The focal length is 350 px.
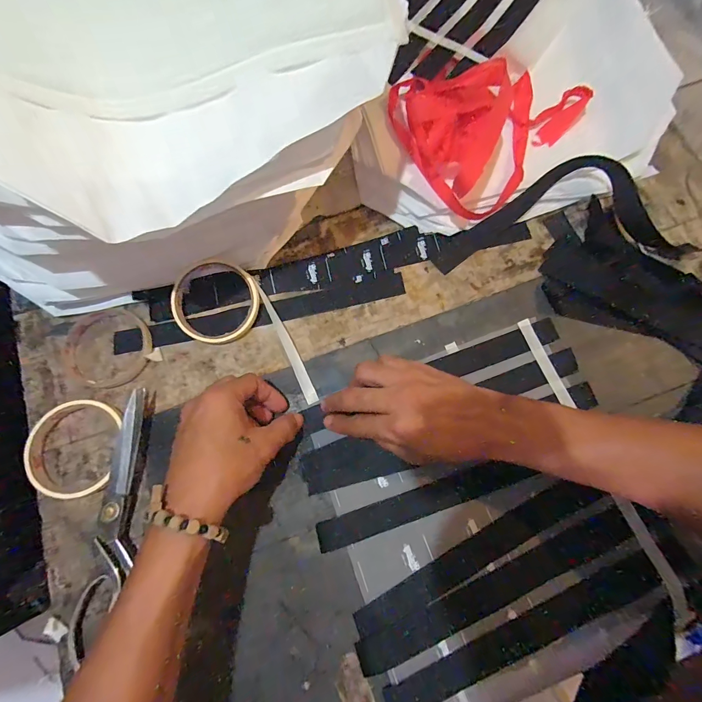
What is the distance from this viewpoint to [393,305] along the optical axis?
379 millimetres

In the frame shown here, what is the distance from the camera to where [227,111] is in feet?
0.865

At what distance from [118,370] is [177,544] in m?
0.222

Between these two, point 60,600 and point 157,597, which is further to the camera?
point 60,600

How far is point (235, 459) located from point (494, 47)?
1.686 feet

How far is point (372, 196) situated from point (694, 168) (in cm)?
35.2

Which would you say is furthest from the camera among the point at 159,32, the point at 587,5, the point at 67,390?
the point at 587,5

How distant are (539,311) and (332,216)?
0.251 m

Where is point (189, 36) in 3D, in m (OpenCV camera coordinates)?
(-0.125, -0.242, 0.270)

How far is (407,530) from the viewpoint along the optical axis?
0.317m

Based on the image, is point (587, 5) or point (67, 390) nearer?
point (67, 390)

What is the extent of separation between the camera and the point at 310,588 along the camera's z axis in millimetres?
308

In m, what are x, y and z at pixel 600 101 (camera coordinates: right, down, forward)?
(0.271, -0.271, 0.380)

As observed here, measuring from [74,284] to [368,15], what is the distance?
350 millimetres

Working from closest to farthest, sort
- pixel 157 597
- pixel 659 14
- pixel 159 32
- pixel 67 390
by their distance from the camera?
1. pixel 157 597
2. pixel 159 32
3. pixel 67 390
4. pixel 659 14

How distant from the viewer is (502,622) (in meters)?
0.290

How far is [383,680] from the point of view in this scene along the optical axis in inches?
11.13

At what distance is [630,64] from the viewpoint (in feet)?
1.207

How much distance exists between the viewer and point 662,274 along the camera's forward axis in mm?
361

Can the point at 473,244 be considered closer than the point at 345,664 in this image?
No

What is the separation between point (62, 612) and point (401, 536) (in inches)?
11.74

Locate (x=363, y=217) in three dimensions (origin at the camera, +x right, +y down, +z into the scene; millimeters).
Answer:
(15, -154, 405)

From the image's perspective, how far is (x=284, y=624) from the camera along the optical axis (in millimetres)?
302
